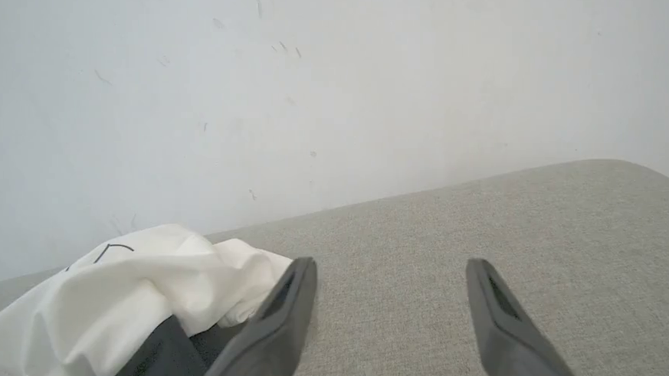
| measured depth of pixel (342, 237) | 0.406 meters |
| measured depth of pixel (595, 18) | 0.503 meters |
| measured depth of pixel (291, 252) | 0.404 meters |
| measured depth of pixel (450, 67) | 0.554 meters |
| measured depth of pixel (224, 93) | 0.609 meters |
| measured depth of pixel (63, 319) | 0.226 meters |
